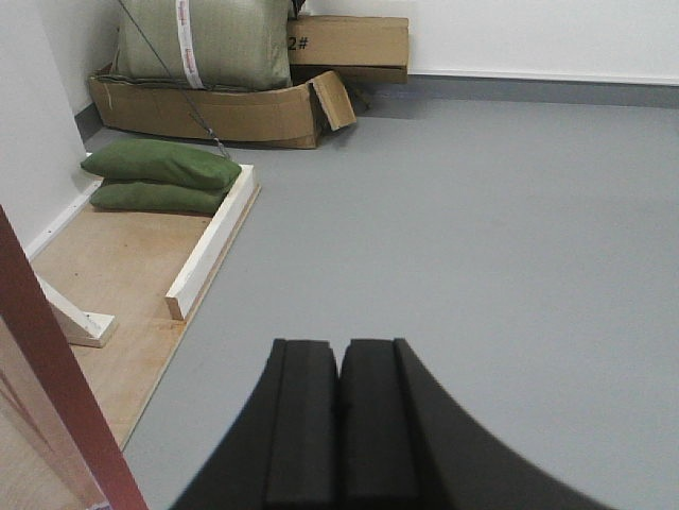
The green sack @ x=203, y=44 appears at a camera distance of 186 cm.
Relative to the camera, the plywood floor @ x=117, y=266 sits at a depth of 152 cm.
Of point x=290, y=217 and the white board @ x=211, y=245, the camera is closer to the white board @ x=211, y=245.
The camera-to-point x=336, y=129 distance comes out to 202 cm.
